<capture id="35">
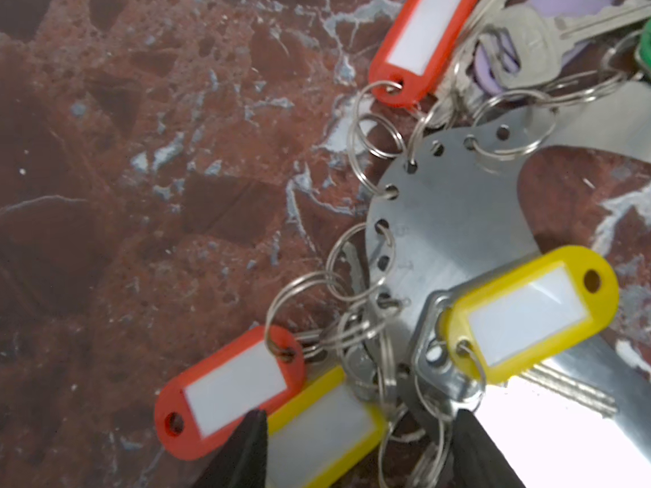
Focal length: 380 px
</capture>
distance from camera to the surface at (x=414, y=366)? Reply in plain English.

102 millimeters or so.

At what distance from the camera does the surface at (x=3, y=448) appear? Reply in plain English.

The depth is 131 millimeters.

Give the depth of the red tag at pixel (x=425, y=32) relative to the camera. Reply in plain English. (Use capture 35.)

Around 112 millimeters.

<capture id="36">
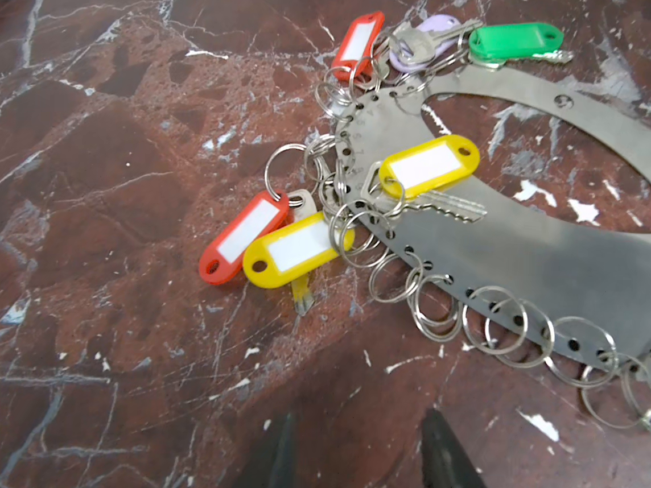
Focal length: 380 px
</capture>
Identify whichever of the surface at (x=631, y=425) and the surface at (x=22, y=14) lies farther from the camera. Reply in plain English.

The surface at (x=22, y=14) is farther.

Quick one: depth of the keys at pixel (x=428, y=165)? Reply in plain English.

Roughly 166 millimeters from the viewpoint.

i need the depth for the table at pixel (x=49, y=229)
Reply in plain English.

Looks like 197 millimeters.

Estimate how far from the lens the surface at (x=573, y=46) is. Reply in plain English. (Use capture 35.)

The camera is 106 millimeters from the surface at (x=573, y=46).

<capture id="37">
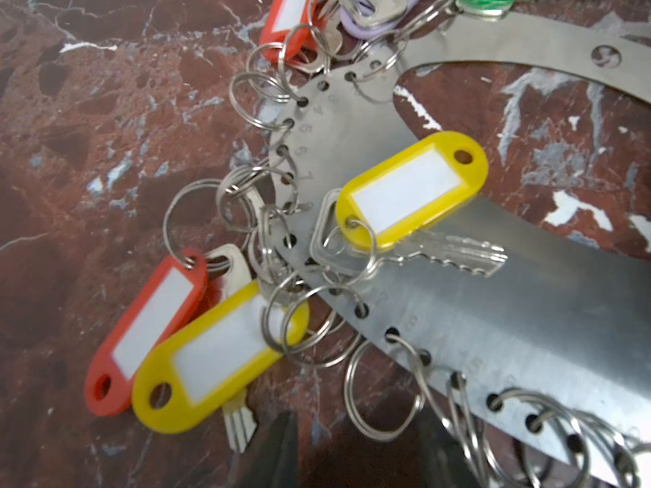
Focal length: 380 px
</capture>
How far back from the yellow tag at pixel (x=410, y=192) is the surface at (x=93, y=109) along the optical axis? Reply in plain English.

My estimate is 46 millimeters.

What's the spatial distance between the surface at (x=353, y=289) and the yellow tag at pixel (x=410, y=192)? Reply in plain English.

About 31 millimeters apart.

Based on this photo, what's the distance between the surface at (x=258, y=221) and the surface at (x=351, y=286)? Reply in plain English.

Roughly 38 millimeters in a straight line.

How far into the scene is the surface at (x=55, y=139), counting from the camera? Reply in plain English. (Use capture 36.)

219 millimeters from the camera.

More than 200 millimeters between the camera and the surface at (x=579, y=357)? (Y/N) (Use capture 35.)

N

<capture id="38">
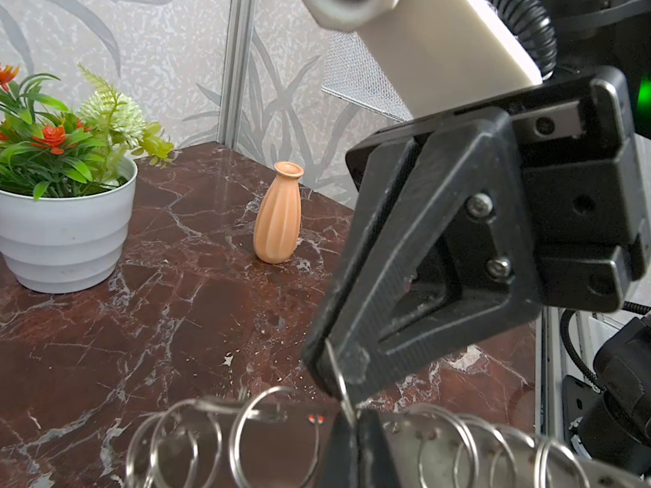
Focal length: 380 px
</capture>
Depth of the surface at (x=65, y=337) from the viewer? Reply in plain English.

I'd estimate 387 millimeters.

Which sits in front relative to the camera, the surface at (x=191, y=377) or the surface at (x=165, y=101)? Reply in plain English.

The surface at (x=191, y=377) is closer.

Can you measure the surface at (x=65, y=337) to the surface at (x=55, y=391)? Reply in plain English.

About 58 millimeters apart.

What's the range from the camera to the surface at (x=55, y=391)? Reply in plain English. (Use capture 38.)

Around 344 millimeters.

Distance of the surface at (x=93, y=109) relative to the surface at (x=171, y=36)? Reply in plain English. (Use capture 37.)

It comes to 41 millimeters.

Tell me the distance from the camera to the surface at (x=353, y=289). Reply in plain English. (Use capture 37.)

The camera is 106 millimeters from the surface at (x=353, y=289).

